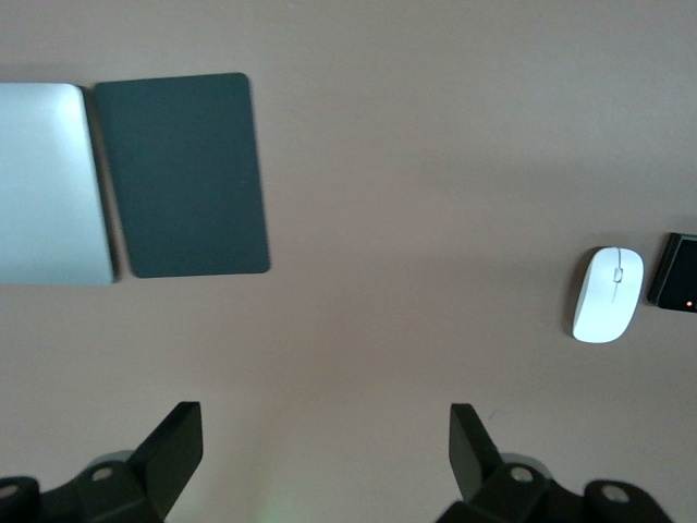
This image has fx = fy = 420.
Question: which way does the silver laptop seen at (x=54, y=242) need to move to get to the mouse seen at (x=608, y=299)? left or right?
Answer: right

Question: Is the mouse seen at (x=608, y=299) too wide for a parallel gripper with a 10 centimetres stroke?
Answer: no

